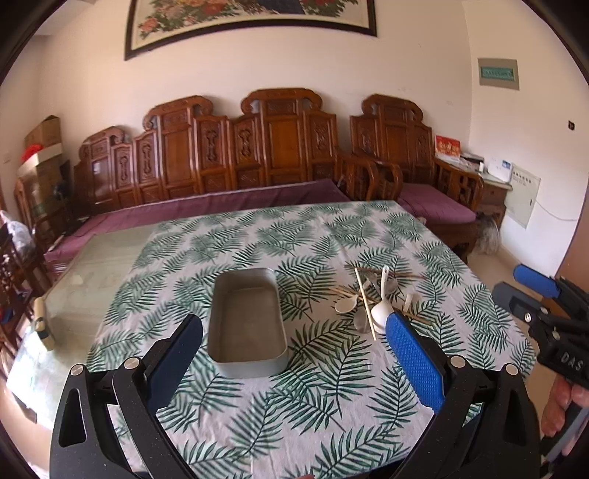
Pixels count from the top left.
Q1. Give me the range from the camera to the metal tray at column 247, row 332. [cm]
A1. 38.6 cm.

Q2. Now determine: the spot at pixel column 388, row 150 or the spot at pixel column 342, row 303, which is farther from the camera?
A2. The spot at pixel column 388, row 150.

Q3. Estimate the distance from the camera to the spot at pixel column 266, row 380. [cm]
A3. 30.8 cm.

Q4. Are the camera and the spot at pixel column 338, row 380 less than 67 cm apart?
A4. Yes.

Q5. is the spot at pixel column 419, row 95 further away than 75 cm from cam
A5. Yes.

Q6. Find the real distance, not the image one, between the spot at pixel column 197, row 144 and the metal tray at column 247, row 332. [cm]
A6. 131.9 cm.

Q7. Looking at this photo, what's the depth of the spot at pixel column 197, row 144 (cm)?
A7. 125.4 cm.

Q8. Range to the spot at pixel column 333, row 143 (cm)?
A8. 135.4 cm.

